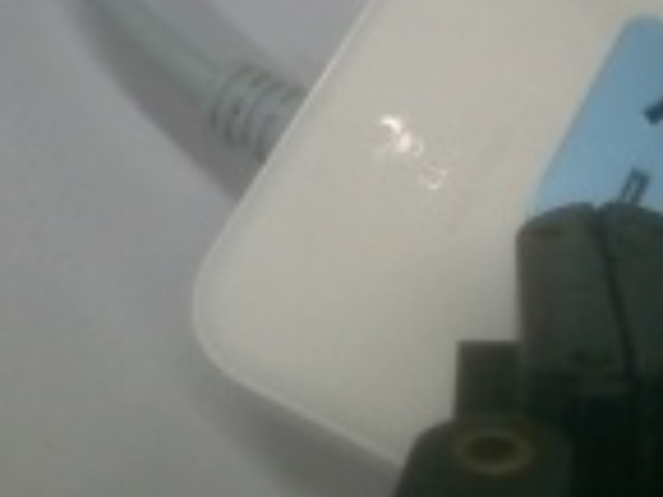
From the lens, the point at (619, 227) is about 10 centimeters away.
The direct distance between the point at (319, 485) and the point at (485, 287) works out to 4 centimeters.
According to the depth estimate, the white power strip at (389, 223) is 12 centimeters from the camera.
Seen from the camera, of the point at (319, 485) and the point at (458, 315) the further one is the point at (319, 485).
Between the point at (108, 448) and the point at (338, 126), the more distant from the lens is the point at (108, 448).
